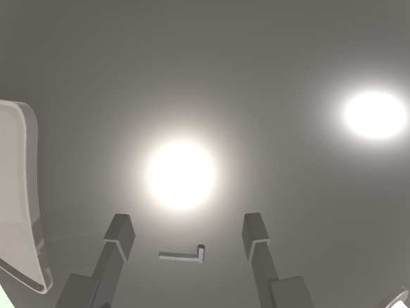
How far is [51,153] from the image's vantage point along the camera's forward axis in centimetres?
14.4

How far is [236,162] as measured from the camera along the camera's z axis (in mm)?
147

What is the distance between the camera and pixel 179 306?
171 mm

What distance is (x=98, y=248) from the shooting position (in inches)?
6.24

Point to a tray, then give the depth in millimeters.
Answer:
(9, 191), 146 millimeters

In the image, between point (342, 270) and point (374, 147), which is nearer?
point (374, 147)

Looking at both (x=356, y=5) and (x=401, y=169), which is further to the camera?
(x=401, y=169)

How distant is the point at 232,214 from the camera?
154 millimetres

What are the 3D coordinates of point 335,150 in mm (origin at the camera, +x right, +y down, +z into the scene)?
(110, -4, 147)

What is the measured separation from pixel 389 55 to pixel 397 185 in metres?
0.141

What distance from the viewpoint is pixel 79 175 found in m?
0.147

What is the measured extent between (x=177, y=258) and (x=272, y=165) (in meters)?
0.108

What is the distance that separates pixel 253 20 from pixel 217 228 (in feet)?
0.547

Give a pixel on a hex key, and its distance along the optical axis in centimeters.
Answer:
(186,256), 15.4 centimeters

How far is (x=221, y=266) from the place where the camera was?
16.2 cm

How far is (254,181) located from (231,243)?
0.057 m

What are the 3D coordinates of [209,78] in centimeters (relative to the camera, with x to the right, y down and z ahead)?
(0.4, -5.4, 13.7)

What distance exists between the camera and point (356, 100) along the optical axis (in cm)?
14.0
